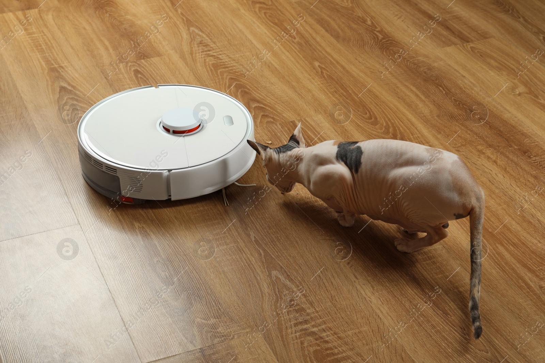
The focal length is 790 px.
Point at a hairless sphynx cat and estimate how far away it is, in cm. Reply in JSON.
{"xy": [387, 188], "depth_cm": 140.4}
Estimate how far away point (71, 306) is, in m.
1.39
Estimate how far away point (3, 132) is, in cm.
173.2
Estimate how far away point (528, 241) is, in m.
1.53
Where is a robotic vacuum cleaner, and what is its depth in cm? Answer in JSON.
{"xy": [164, 143], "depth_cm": 157.1}
